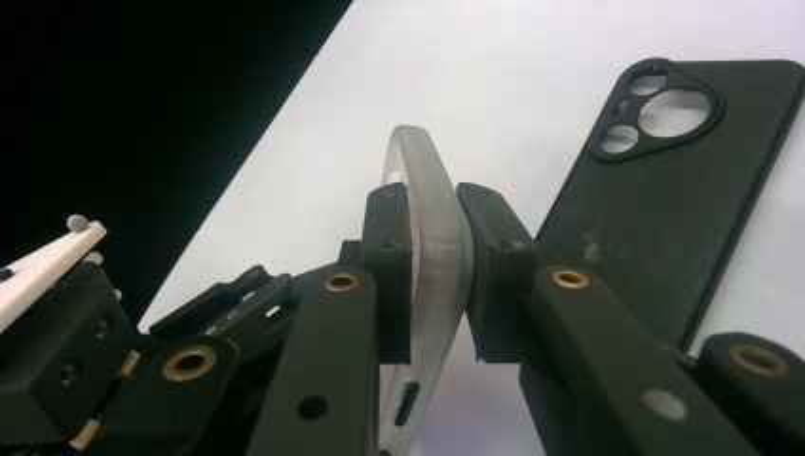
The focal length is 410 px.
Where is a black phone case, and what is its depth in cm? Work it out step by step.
Pixel: (644, 223)
Endpoints: (590, 139), (748, 212)
Apparent span = √((748 - 590)² + (212 - 139)²) = 174 px
Actual span ≈ 7.5 cm
Depth = focal length × actual span / apparent span = 410 × 7.5 / 174 = 17.7 cm
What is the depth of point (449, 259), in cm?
8.8
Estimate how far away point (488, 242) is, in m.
0.081
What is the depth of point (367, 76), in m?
0.410
